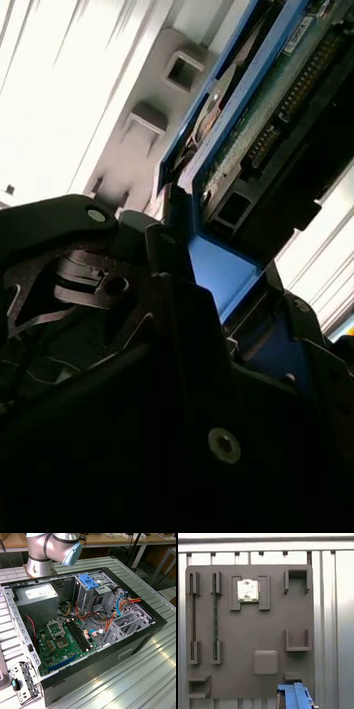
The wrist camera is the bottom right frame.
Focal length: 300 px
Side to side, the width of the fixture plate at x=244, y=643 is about 8.1 inches.
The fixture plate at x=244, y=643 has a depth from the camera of 18.9 inches.
